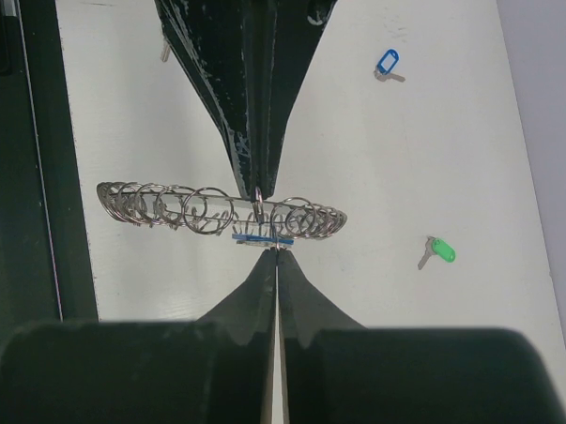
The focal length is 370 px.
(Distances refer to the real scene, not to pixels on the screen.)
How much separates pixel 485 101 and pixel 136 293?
615 millimetres

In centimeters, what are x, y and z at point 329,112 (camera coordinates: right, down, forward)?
(6.5, -14.0, 51.3)

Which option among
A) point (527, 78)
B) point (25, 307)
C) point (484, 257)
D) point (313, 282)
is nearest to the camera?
point (25, 307)

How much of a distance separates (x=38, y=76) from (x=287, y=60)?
0.40 m

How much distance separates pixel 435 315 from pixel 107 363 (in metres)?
0.58

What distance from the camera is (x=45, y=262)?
375mm

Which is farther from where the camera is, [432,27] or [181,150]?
[432,27]

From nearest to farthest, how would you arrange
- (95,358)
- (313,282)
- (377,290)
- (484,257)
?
1. (95,358)
2. (313,282)
3. (377,290)
4. (484,257)

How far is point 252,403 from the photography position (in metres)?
0.06

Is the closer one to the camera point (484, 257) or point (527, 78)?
point (484, 257)

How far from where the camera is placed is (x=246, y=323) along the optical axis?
7.7 cm

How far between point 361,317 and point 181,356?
0.50m

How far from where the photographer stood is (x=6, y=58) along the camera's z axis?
38.0 cm

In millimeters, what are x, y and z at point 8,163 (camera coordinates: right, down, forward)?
(-283, -50, 372)

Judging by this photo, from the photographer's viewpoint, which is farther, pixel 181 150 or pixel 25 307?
pixel 181 150

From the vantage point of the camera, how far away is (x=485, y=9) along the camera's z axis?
0.64 m

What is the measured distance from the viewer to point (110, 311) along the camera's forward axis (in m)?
0.39

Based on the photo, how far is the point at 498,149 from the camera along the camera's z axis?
0.62 meters

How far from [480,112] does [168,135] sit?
0.50 metres

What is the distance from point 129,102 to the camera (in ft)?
1.38

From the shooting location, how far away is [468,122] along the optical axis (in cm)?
60.1

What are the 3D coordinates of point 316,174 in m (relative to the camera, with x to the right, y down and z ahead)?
(0.045, -0.050, 0.495)

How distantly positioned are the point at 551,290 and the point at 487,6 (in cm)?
50.7
